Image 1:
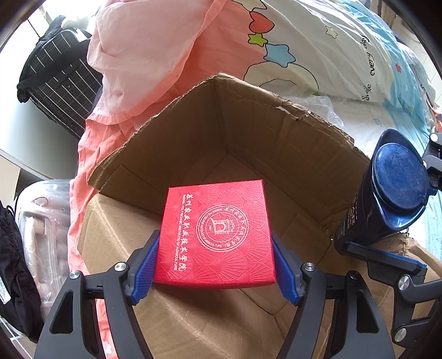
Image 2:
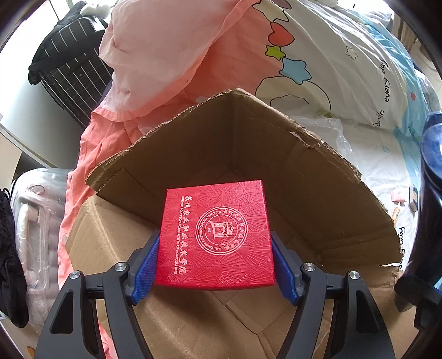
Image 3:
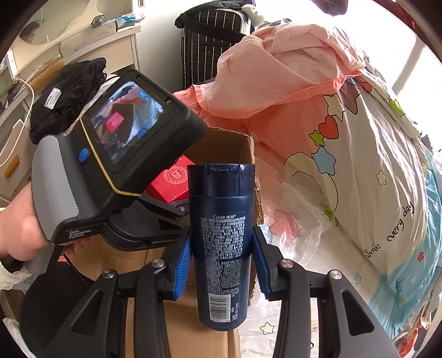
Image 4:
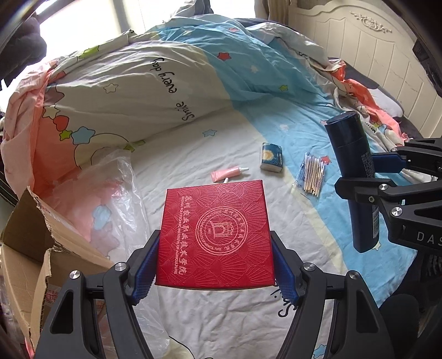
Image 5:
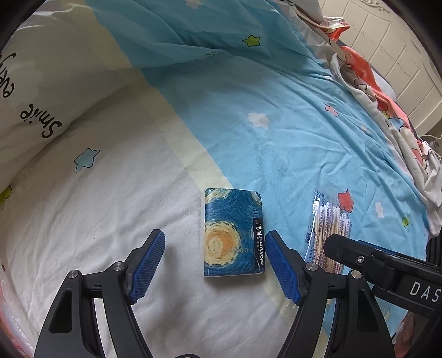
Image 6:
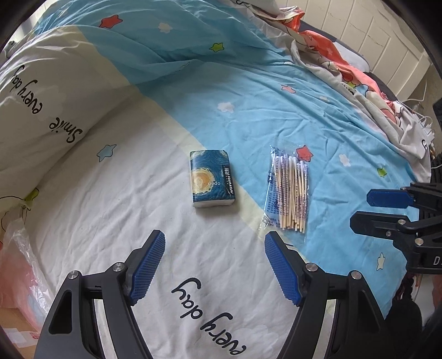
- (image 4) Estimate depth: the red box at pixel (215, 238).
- Approx. 3.7 inches.
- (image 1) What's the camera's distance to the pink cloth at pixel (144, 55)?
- Approx. 6.8 inches.
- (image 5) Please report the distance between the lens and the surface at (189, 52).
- Approx. 6.6 inches.
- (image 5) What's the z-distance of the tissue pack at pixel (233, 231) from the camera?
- Approx. 4.4 inches.
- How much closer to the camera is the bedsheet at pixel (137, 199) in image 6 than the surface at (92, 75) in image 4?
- 3.4 inches.
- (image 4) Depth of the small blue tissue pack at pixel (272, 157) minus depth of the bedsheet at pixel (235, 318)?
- Approx. 4.9 inches.
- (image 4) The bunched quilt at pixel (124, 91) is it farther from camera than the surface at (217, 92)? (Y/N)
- N.
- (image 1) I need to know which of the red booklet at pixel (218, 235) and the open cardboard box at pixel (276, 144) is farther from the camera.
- The open cardboard box.
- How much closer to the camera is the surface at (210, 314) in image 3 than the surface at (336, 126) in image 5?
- 3.9 inches.
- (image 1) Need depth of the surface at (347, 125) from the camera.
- Approx. 10.9 inches.
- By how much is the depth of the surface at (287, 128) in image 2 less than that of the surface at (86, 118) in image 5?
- 1.4 inches.
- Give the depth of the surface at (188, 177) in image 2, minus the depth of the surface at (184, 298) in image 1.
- 5.0 inches.
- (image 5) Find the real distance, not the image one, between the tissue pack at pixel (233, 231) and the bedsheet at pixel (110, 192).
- Approx. 4.4 inches.
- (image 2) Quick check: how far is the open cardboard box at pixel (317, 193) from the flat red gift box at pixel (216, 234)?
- Approx. 4.6 inches.
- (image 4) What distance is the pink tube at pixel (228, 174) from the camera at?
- Approx. 13.0 inches.
